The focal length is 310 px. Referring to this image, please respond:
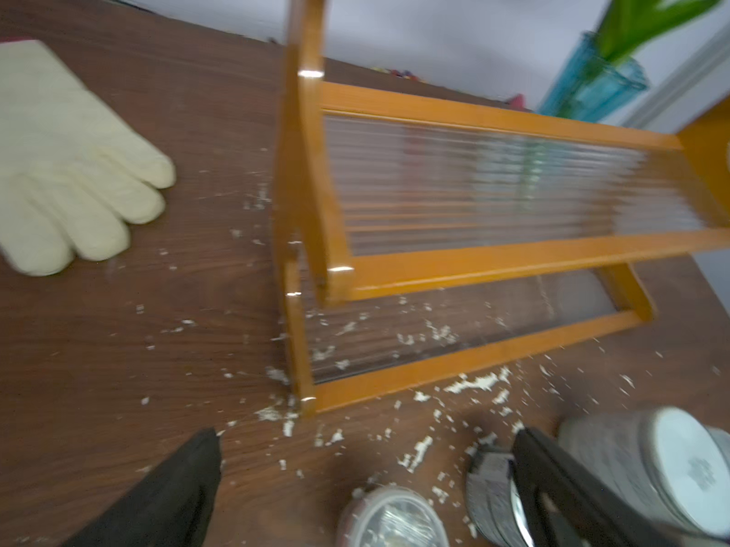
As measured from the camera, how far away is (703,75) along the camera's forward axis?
61.4 centimetres

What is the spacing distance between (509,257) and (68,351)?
12.67 inches

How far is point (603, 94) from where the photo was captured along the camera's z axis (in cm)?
32.1

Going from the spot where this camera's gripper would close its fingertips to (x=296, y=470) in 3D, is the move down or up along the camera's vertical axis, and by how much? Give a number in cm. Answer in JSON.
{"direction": "down", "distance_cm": 9.8}

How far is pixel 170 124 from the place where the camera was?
1.112 feet

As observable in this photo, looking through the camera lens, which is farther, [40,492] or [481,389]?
[481,389]

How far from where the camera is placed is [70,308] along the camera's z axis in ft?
0.791

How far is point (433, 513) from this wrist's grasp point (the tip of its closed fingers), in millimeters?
157

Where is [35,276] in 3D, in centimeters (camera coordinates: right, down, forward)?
(-26.0, 0.2, 24.1)

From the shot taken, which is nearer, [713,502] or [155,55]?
[713,502]

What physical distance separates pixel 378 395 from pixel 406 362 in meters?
0.054

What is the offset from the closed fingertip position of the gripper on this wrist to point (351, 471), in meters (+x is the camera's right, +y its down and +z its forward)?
(-0.011, 0.105, 0.162)

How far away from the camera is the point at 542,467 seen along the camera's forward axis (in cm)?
8.1

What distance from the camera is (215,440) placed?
95 mm

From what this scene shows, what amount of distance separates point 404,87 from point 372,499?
21.37 inches

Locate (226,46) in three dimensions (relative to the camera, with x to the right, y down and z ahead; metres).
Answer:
(-0.191, -0.294, 0.420)

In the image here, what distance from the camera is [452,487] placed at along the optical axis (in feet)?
0.917

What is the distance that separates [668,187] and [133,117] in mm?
574

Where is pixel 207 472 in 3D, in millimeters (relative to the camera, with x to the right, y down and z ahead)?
(-45, 54, 89)

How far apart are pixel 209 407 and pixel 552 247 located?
27.9cm

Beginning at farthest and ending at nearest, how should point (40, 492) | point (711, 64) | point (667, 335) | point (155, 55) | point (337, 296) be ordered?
point (711, 64) → point (667, 335) → point (155, 55) → point (40, 492) → point (337, 296)

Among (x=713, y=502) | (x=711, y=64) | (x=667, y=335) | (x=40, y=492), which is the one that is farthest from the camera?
(x=711, y=64)

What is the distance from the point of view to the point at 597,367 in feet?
1.295

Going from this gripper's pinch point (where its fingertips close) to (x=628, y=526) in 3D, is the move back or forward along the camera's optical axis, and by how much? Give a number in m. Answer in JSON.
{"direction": "back", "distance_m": 0.036}

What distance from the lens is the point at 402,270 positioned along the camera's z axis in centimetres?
16.2

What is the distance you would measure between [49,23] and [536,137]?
53.6cm

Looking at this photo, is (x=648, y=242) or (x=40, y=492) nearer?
(x=40, y=492)
